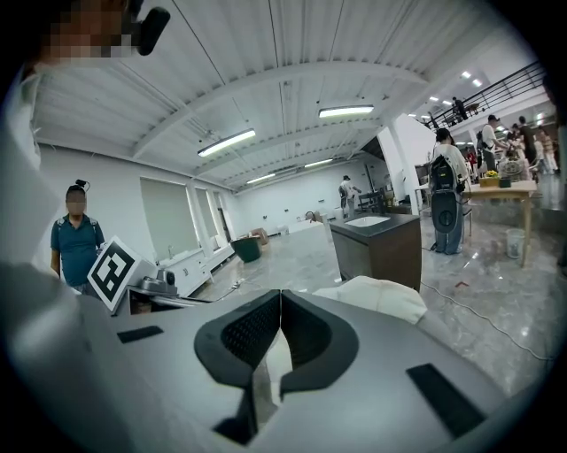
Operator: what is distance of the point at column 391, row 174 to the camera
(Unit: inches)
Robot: 130.4
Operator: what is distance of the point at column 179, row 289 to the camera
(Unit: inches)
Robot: 66.9
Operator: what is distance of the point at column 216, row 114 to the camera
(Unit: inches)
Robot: 67.6
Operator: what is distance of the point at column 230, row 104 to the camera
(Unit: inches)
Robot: 63.5
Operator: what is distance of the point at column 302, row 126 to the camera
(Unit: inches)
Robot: 109.3
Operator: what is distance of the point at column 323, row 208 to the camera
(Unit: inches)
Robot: 194.9
